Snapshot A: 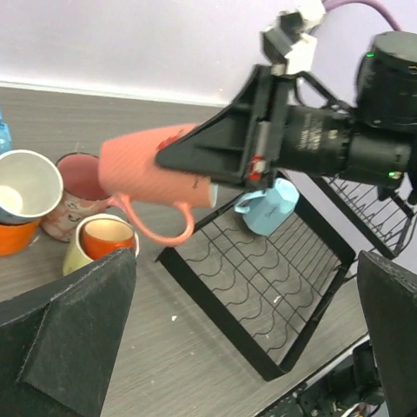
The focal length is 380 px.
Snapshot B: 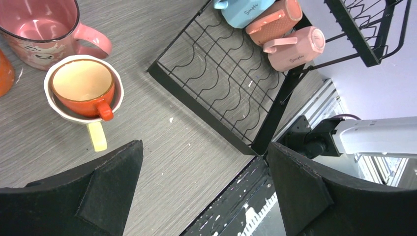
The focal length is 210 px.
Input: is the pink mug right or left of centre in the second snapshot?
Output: right
